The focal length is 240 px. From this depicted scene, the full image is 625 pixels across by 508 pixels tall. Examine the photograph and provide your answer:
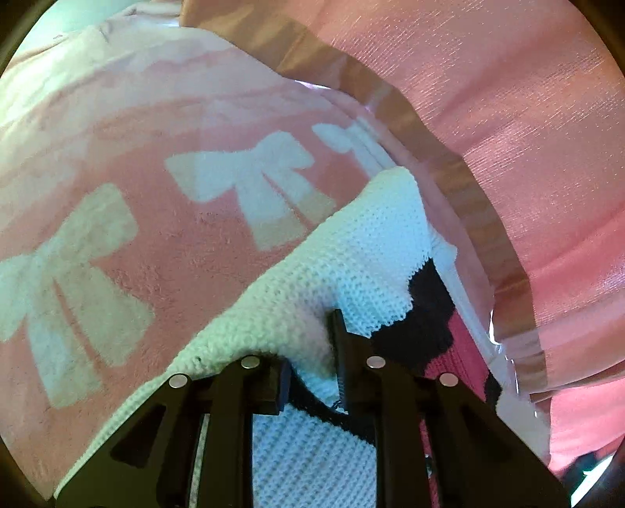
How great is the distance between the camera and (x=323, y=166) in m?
0.198

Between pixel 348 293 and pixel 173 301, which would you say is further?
pixel 348 293

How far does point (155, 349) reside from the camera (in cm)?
8.5

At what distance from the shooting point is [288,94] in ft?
0.698

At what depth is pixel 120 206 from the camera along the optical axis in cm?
9.6

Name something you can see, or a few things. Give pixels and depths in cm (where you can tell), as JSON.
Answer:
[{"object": "pink bow-patterned blanket", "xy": [164, 218], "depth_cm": 10.9}, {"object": "curtain", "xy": [508, 117]}, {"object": "knit garment", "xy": [351, 254], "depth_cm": 12.6}]

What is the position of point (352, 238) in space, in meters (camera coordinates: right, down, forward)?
(0.022, -0.009, 0.132)

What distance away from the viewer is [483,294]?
0.289 meters

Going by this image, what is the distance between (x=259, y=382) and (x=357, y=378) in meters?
0.033

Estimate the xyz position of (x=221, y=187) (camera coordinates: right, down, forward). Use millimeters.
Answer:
(-55, -41, 136)

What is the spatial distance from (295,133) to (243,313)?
0.166 m

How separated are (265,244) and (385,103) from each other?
212 mm

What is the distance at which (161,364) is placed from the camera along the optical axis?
3.30 inches

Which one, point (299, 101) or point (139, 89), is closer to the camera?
point (139, 89)

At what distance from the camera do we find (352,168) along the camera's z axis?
0.220m

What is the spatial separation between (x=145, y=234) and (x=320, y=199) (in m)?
0.124

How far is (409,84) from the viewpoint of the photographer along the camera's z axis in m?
0.185

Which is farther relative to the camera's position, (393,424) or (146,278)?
(146,278)
